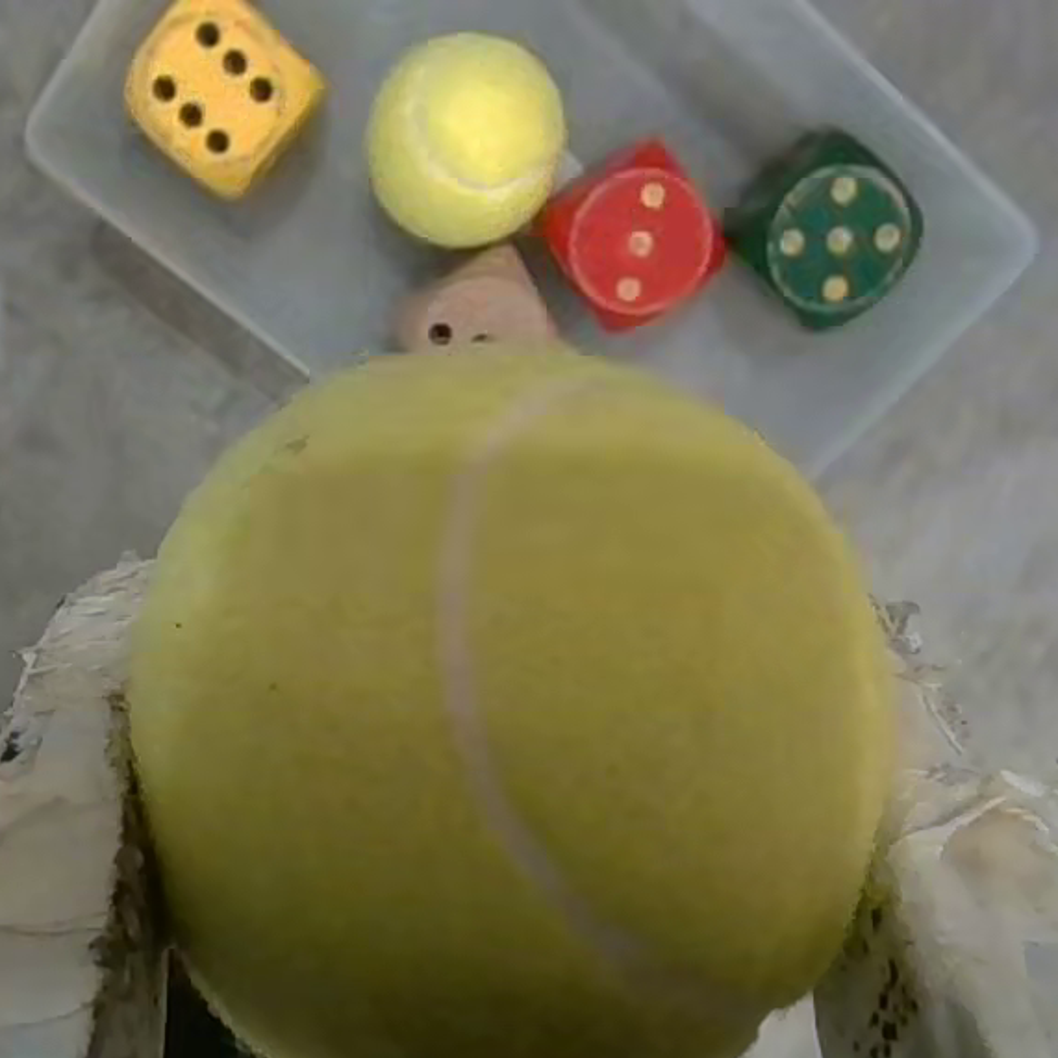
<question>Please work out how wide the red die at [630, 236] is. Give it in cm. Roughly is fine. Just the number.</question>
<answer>5</answer>
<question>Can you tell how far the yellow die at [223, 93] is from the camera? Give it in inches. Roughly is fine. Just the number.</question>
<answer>14</answer>
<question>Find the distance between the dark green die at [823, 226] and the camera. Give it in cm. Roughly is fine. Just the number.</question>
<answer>38</answer>
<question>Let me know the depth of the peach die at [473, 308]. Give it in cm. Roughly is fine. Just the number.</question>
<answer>39</answer>
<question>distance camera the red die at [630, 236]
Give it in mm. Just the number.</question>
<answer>379</answer>
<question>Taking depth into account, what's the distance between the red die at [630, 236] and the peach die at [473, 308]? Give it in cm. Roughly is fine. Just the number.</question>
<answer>5</answer>
